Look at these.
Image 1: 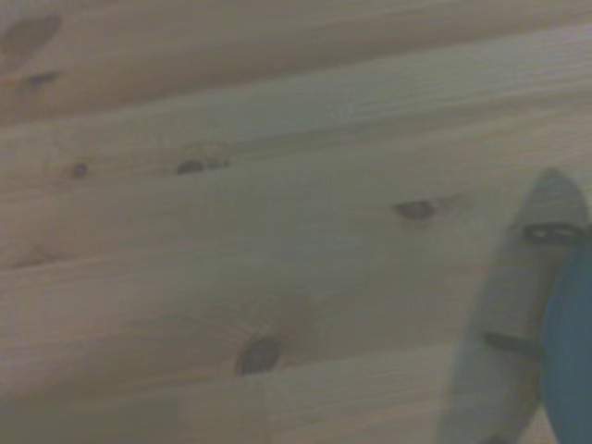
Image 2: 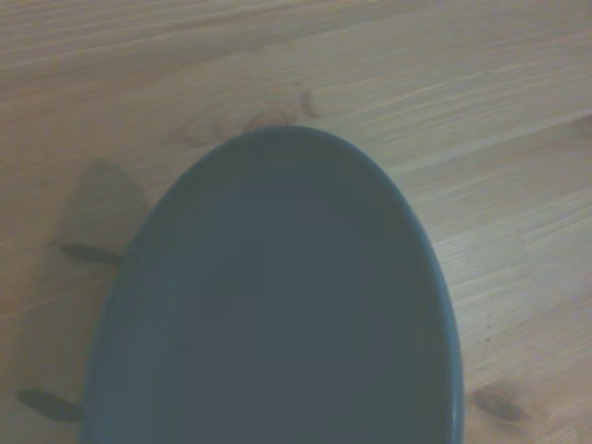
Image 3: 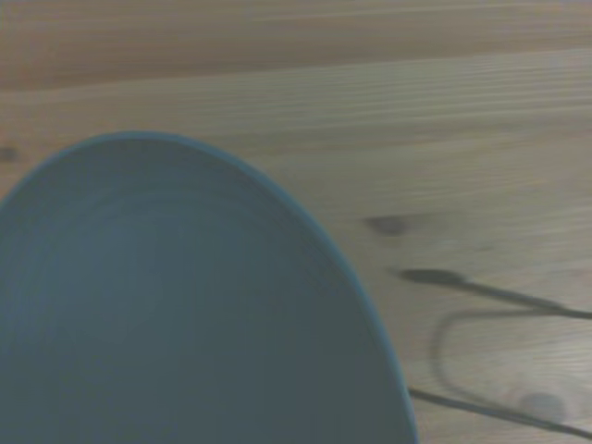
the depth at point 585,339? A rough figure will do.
Somewhere near 349 mm.

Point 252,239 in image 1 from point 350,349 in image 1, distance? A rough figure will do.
~95 mm

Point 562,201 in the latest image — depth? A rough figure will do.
Estimated at 363 mm.

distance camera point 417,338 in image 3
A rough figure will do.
The depth is 343 mm.

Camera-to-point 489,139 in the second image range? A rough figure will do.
It's 355 mm away.

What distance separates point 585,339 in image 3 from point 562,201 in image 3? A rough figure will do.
Just about 87 mm.

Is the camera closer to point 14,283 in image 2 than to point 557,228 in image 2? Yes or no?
yes

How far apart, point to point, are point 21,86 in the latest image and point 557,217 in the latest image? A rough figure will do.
roughly 339 mm

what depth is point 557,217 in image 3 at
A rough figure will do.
It's 361 mm away.

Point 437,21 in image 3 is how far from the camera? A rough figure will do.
I'd estimate 373 mm.

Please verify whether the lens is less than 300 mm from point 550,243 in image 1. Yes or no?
no

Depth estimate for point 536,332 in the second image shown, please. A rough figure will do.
357 mm or so.

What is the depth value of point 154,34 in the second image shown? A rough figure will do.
About 302 mm.

